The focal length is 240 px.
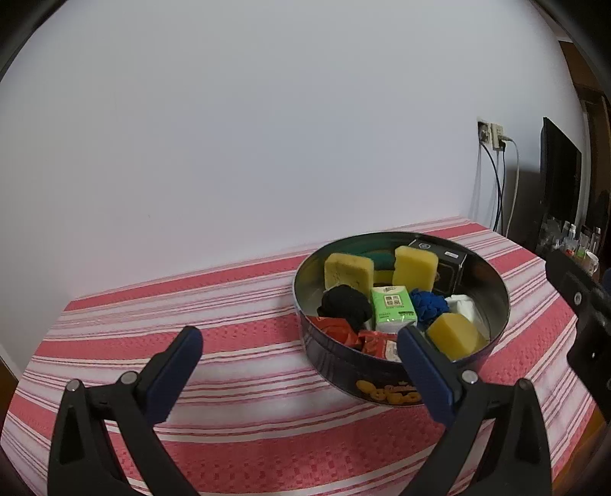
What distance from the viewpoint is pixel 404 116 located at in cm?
39.0

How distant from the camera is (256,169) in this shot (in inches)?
15.49

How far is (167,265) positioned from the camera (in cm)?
44.1

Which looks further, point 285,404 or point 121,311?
point 121,311

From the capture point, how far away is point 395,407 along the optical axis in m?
0.17

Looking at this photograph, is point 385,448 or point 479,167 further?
point 479,167

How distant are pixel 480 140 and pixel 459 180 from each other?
151 mm

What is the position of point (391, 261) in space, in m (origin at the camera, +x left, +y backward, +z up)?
(-0.134, -0.338, -0.001)

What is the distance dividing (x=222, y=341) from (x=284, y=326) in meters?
0.09

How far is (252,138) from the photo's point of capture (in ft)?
1.19

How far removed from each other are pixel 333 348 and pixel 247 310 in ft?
0.64

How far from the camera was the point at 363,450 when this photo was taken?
14.4 cm

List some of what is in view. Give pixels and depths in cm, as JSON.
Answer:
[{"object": "green pack", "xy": [393, 308], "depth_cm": 23.5}, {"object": "tin", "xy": [492, 274], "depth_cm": 20.6}]

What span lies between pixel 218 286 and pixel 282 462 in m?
0.32

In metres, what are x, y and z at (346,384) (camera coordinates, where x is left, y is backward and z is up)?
(-0.038, -0.185, -0.109)

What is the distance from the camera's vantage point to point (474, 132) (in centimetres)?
42.9

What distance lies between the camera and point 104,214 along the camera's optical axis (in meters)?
0.35

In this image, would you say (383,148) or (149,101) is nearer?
(149,101)
